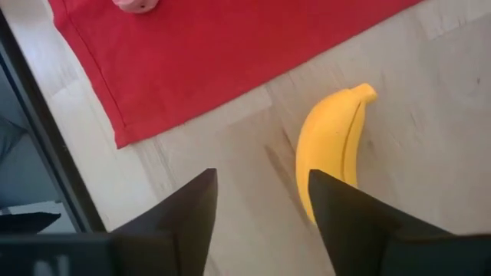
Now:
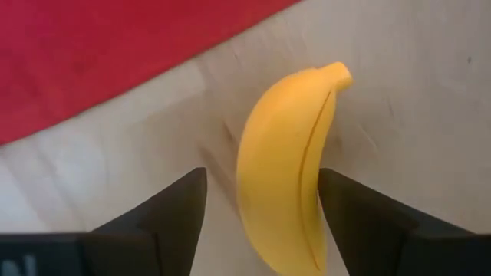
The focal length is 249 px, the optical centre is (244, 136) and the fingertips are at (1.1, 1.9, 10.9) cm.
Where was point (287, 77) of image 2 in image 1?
[329, 95]
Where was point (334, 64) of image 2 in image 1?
[361, 84]
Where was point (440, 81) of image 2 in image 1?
[453, 96]
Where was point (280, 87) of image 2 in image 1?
[324, 103]
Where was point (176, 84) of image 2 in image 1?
[251, 102]
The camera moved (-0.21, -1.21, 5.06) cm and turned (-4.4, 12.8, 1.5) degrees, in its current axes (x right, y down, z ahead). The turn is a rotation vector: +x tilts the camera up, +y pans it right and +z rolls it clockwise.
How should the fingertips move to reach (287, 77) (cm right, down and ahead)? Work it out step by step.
Same point in image 1: (329, 95)
Lens distortion: small
With the camera's turn undone = (329, 95) rotated by (4.4, -12.8, -1.5) degrees = (270, 76)
Disparity in x = 270 - 287 = -17 px
Pixels from centre = 270 - 244 = 26 px
Depth = (focal length × move right - pixels from centre × move ahead) / disparity = (249 × (-0.21) - 26 × 5.06) / (-17) = (-52.29 - 131.56) / (-17) = -183.85 / (-17) = 10.8 cm
Right of the camera = (x - centre x) × depth / focal length = (287 - 244) × 10.8 / 249 = 1.9 cm
Down from the camera = (y - centre y) × depth / focal length = (77 - 136) × 10.8 / 249 = -2.6 cm
Offset = (right, down, depth) - fingertips = (1.9, -2.6, 10.8) - (1.1, 1.9, 10.9) = (0.8, -4.5, -0.1) cm
Between the fingers? no
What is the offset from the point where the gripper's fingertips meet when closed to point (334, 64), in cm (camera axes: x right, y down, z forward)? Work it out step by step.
Same point in image 1: (361, 84)
Lens distortion: small
With the camera's turn undone = (361, 84) rotated by (4.4, -12.8, -1.5) degrees = (299, 66)
Disparity in x = 299 - 334 = -35 px
Pixels from centre = 299 - 244 = 55 px
Depth = (focal length × move right - pixels from centre × move ahead) / disparity = (249 × (-0.21) - 55 × 5.06) / (-35) = (-52.29 - 278.3) / (-35) = -330.59 / (-35) = 9.4 cm
Right of the camera = (x - centre x) × depth / focal length = (334 - 244) × 9.4 / 249 = 3.4 cm
Down from the camera = (y - centre y) × depth / focal length = (64 - 136) × 9.4 / 249 = -2.7 cm
Offset = (right, down, depth) - fingertips = (3.4, -2.7, 9.4) - (1.1, 1.9, 10.9) = (2.3, -4.6, -1.5) cm
Between the fingers? no
